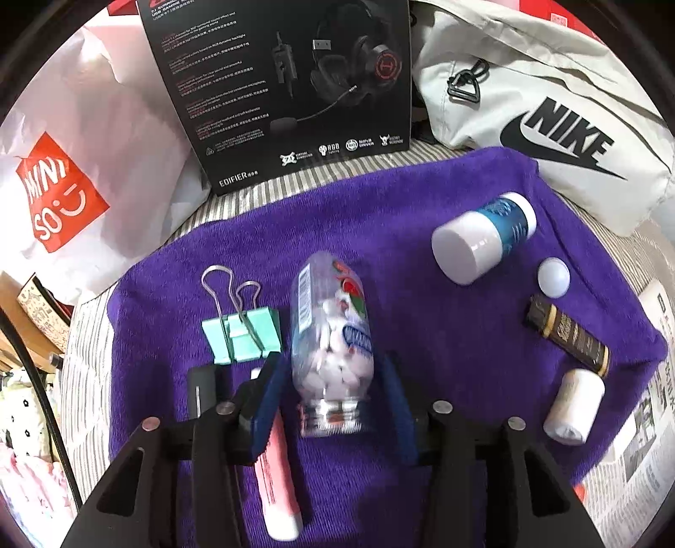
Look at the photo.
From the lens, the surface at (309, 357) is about 10 centimetres away.
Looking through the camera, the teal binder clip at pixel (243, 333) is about 13 centimetres away.
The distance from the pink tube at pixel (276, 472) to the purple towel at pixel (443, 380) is 9 centimetres.
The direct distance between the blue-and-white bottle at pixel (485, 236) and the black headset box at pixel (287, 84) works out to 19 centimetres.
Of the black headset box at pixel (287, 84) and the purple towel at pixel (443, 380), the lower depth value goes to the purple towel.
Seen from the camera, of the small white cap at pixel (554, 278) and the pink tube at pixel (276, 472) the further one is the small white cap.
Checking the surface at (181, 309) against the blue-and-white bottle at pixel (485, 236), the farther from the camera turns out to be the surface at (181, 309).
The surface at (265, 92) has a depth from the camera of 16 centimetres.
